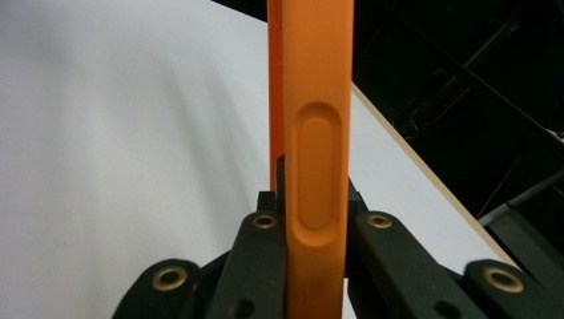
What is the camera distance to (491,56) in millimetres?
1721

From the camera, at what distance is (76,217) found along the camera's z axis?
0.148m

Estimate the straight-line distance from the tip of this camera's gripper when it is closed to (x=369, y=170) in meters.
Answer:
0.248

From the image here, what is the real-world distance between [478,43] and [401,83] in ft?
2.116

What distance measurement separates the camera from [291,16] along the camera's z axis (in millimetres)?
52

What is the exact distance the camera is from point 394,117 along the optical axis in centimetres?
163.5

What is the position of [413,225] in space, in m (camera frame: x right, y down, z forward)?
(0.139, 0.070, 0.305)

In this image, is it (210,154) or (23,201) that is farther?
(210,154)

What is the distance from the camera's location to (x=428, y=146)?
6.169 feet

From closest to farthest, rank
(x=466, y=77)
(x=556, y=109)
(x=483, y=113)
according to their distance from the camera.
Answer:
(x=466, y=77) < (x=556, y=109) < (x=483, y=113)

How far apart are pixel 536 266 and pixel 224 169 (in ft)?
5.525

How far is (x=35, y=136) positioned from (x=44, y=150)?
1.2 cm

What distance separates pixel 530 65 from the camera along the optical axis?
56.84 inches

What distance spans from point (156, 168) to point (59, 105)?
76mm

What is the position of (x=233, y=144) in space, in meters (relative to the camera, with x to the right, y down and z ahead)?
(-0.042, -0.013, 0.252)

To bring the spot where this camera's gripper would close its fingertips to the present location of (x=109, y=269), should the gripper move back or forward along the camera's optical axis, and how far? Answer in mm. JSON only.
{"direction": "forward", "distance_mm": 27}

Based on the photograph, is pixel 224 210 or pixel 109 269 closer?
pixel 109 269

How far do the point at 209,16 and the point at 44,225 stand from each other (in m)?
0.383

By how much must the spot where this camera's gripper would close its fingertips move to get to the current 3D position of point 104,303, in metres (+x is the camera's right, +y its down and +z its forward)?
(-0.088, 0.058, 0.016)

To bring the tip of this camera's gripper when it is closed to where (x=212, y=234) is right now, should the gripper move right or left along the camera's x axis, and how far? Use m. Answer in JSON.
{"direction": "left", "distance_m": 0.052}

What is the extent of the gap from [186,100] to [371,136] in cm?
26.9

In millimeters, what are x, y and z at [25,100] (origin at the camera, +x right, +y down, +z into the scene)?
(-161, -37, 181)

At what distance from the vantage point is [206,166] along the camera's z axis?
0.218 metres

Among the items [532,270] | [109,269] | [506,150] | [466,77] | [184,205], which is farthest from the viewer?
[506,150]

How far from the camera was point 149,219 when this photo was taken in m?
0.166

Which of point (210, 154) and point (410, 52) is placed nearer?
point (210, 154)

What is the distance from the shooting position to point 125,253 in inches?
5.81
